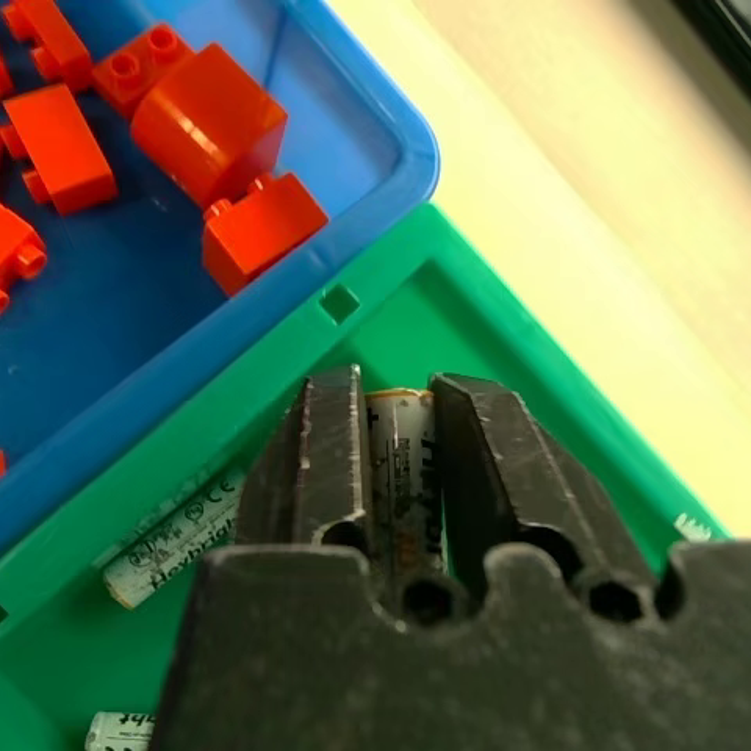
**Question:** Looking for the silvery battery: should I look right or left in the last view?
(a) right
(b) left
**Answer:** b

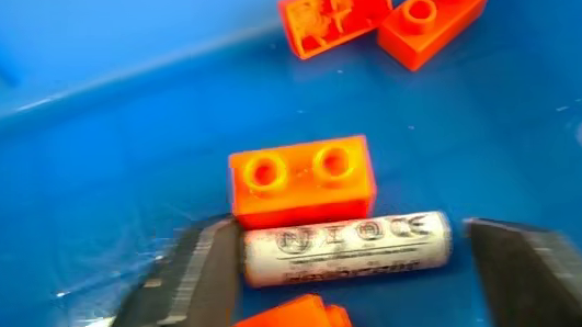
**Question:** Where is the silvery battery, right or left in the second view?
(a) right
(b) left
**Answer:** a

